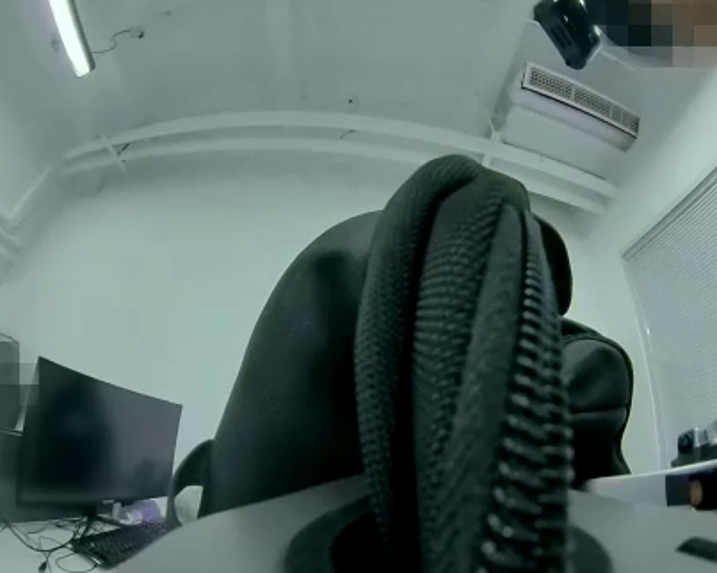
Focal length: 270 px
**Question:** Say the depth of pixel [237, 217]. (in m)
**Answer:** Close to 1.775 meters.

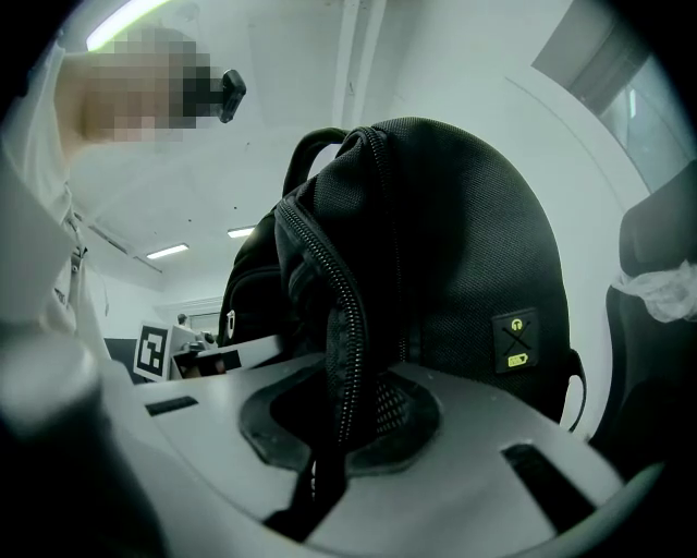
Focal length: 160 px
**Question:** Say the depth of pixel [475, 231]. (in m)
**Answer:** Close to 0.103 meters.

